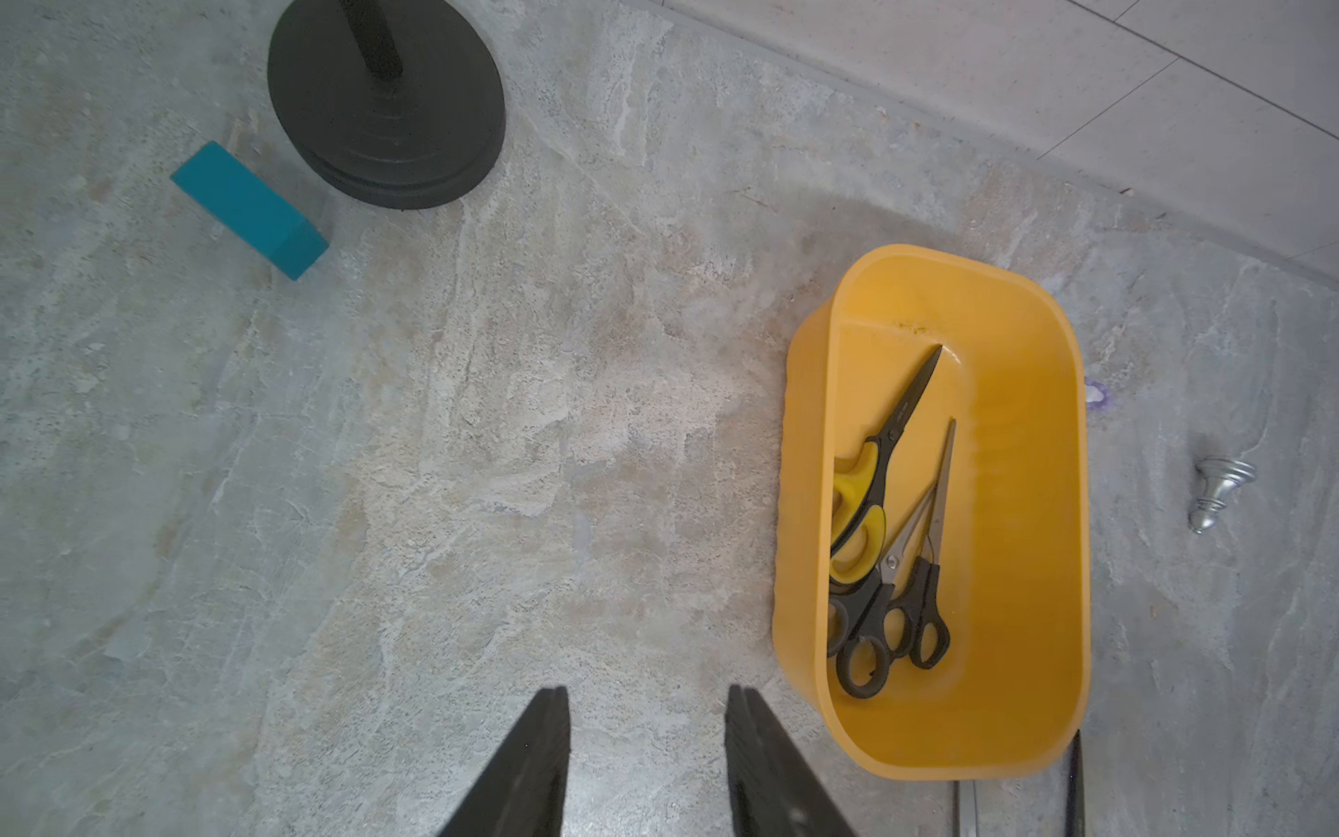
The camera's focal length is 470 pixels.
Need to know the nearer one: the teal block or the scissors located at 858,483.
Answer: teal block
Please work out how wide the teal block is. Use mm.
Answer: 24
